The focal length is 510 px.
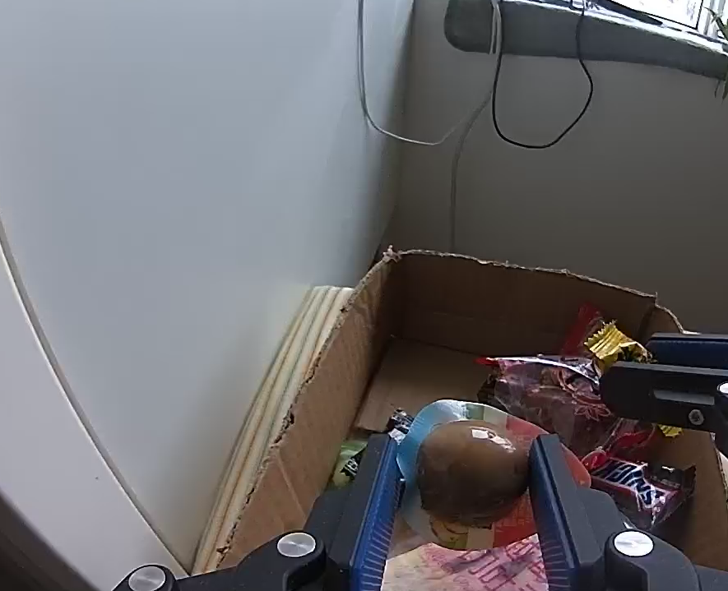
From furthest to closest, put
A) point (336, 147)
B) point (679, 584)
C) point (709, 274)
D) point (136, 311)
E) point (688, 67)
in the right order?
point (709, 274)
point (688, 67)
point (336, 147)
point (136, 311)
point (679, 584)

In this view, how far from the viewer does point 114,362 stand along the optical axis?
0.157 m

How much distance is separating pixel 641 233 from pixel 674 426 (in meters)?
0.642

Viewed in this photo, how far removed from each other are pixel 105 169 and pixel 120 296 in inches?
1.66

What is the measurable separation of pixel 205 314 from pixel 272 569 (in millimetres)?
163

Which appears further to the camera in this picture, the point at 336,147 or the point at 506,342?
the point at 336,147

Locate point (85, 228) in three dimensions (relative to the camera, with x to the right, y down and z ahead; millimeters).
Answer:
(-84, -20, 134)

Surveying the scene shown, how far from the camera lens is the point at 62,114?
11.4cm

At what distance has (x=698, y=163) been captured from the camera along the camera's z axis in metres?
0.582

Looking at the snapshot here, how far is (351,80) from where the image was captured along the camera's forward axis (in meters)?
0.397

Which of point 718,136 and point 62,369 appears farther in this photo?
point 718,136

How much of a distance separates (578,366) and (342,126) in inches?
11.09

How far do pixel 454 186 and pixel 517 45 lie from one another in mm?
220

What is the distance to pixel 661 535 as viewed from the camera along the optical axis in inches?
6.71

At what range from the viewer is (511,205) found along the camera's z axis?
2.279ft

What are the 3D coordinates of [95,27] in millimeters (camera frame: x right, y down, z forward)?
(-81, -75, 115)

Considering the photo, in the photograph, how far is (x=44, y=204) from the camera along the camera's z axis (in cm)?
11.5

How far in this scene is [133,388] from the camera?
0.556 ft

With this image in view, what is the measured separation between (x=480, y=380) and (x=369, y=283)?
87mm

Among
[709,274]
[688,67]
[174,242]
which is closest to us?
[174,242]

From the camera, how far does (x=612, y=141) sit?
608mm

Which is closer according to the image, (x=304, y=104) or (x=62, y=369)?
(x=62, y=369)

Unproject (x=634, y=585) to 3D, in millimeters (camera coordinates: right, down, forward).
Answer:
(40, 46, 61)
